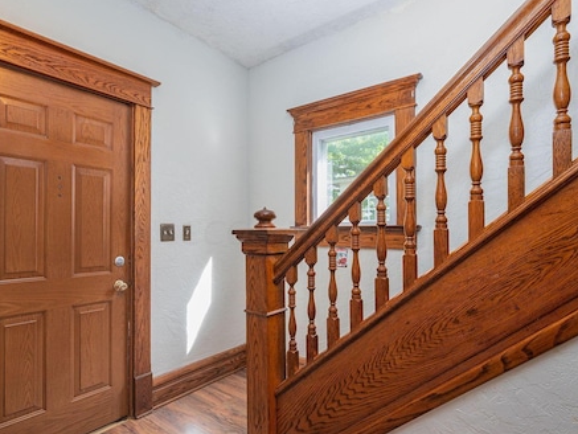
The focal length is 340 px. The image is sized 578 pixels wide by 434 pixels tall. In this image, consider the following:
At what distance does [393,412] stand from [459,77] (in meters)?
1.22

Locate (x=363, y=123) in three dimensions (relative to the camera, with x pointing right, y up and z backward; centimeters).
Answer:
(52, 67, -252)

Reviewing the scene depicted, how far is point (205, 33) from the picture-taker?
253cm

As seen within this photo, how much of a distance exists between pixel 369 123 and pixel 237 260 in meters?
1.50

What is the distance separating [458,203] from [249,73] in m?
2.06

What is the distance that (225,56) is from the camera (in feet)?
9.26

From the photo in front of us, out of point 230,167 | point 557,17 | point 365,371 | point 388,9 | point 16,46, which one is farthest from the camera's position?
point 230,167

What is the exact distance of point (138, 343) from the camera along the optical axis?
6.62 feet

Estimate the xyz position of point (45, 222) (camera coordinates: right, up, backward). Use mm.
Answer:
(-1283, -33, -1671)

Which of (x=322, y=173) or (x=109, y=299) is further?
(x=322, y=173)

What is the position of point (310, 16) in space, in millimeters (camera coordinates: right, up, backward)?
(133, 1393, -2433)

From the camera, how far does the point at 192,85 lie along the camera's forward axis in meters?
2.51

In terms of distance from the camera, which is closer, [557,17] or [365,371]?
[557,17]

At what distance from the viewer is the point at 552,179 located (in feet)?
3.52

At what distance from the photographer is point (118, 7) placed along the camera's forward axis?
2057 mm

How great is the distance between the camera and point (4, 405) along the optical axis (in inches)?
58.6

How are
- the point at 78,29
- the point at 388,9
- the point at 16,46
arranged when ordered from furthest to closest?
the point at 388,9
the point at 78,29
the point at 16,46

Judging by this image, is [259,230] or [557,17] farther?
[259,230]

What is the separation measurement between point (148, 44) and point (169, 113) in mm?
445

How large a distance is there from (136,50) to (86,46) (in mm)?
328

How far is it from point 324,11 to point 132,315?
7.82 feet

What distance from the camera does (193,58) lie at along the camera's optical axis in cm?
253

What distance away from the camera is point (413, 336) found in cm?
123
